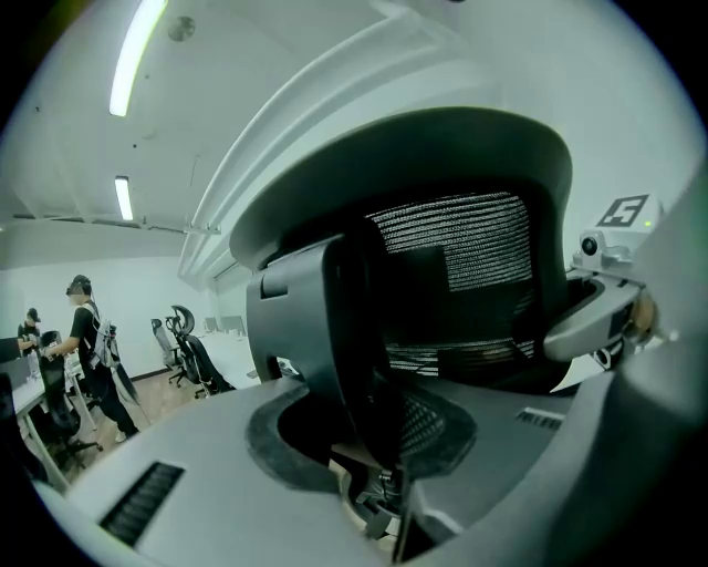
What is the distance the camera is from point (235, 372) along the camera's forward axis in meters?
0.68

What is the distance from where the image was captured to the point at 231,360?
0.82 meters

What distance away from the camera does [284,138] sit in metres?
0.73

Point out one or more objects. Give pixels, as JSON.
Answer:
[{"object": "mesh panel", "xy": [466, 244]}]
